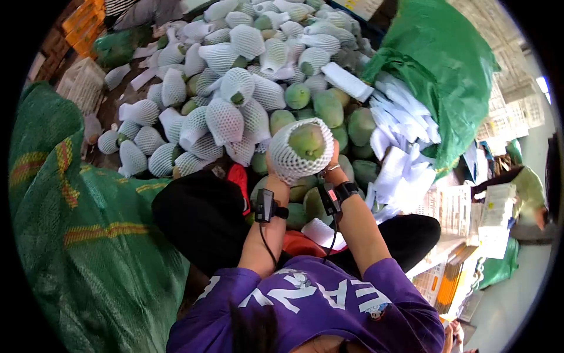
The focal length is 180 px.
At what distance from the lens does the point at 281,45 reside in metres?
0.584

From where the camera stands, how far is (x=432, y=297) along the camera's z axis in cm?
62.6

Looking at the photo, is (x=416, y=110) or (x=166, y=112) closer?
(x=416, y=110)

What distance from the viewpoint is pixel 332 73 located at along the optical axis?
2.049 feet

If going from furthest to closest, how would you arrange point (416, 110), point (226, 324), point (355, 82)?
point (355, 82) → point (416, 110) → point (226, 324)

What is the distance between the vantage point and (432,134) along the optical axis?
496mm

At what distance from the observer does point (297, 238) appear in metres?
0.642

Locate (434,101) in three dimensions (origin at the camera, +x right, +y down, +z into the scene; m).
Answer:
(0.551, -0.280, 0.450)

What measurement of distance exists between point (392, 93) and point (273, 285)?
2.322ft

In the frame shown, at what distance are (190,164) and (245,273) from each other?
50.6cm

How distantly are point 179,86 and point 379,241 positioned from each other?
0.895 m

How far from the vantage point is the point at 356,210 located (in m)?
0.353

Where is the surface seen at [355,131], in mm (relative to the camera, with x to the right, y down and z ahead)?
(278, -179, 655)

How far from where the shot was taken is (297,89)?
0.601 meters

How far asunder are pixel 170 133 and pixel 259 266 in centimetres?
62.4

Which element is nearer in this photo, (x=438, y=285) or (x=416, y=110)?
(x=416, y=110)

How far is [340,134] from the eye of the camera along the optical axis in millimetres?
683

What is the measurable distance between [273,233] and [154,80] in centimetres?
103.5

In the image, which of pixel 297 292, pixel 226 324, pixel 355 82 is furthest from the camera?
pixel 355 82

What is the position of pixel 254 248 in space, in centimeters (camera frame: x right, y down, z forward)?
(-6.5, 15.4, 36.7)

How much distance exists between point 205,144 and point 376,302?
682mm

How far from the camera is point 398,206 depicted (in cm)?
65.6
